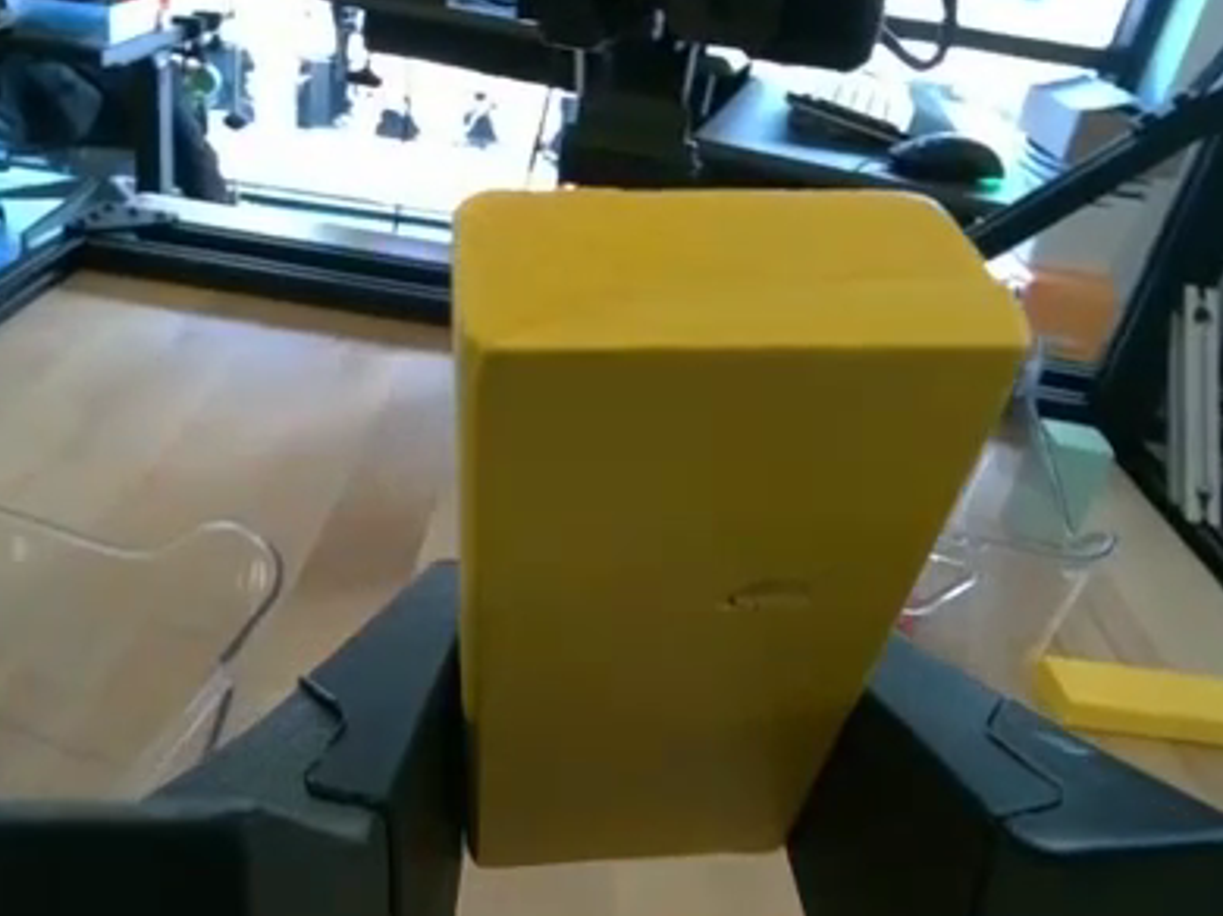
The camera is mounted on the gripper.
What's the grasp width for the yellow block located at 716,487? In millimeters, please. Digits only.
34
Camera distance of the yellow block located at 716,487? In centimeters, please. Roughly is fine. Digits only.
7
